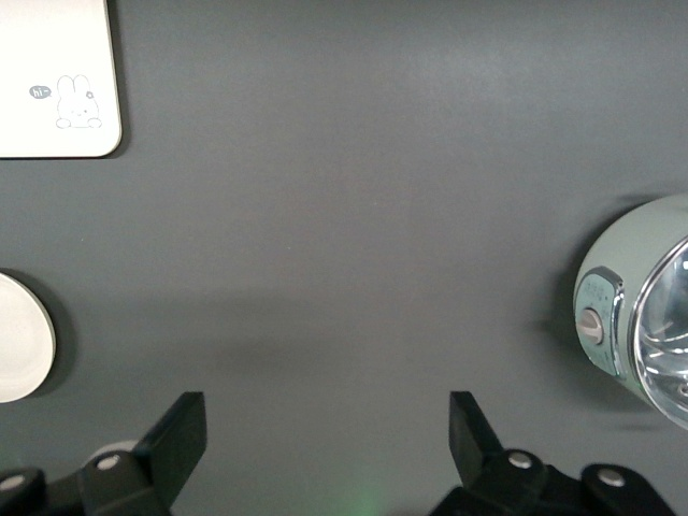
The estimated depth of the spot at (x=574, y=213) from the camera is 20 in.
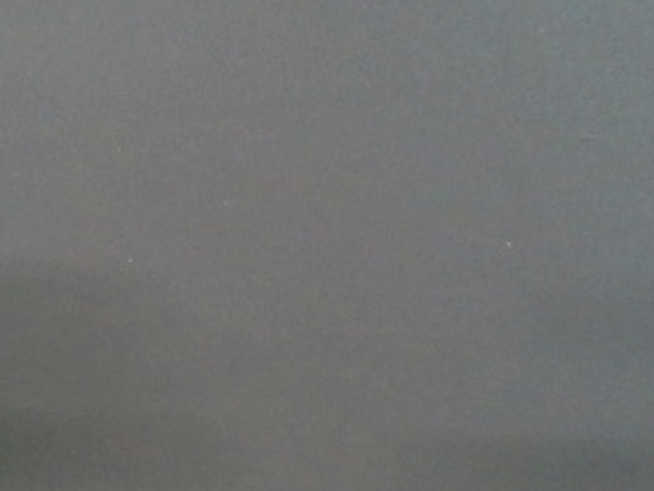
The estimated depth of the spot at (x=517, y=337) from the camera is 16 in.
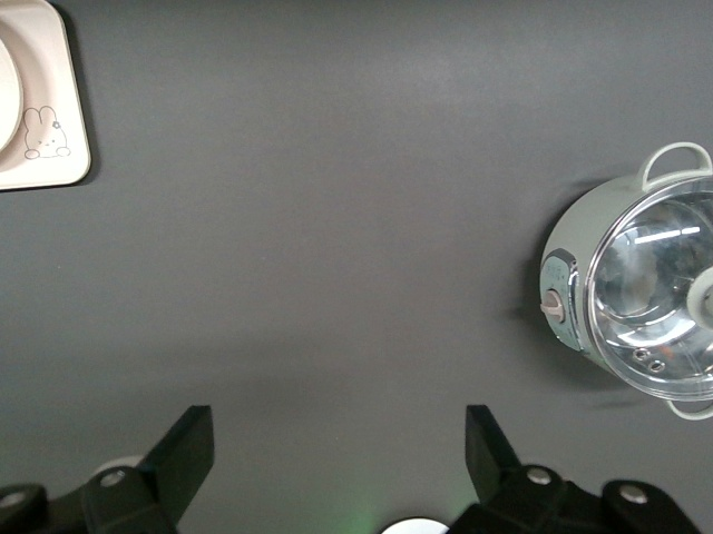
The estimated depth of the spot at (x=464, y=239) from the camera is 23 in.
